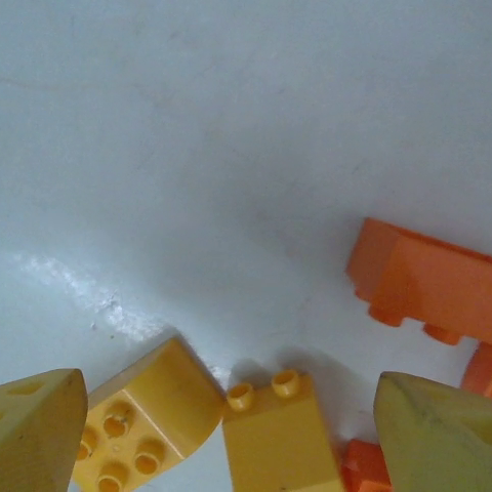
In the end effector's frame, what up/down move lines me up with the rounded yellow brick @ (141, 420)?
Down: 1.4 in.

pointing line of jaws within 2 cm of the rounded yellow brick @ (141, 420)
No.

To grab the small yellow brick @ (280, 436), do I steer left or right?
Right.

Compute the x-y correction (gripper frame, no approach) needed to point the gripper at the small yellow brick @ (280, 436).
Right: 0.6 in, down: 1.3 in.

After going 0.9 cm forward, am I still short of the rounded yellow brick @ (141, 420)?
Yes.

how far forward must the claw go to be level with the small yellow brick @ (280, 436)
0.6 in.

